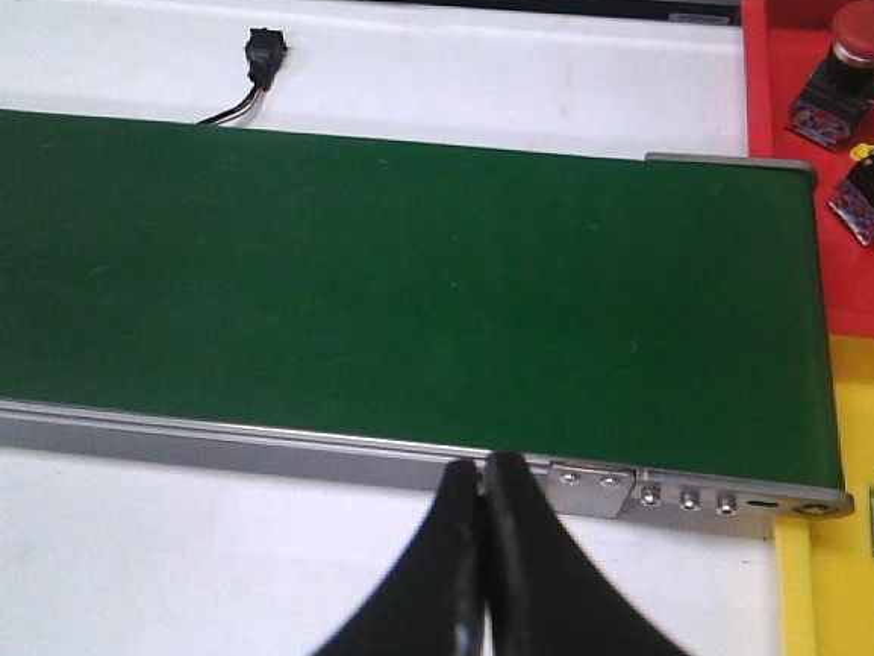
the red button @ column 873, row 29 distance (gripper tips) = 36.8 cm
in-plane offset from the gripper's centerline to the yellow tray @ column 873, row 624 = right 16.3 cm / down 16.6 cm
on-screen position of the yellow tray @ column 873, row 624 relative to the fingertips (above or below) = below
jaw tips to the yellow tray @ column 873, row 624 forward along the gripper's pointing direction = 15.6 cm
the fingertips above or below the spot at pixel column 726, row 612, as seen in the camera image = above
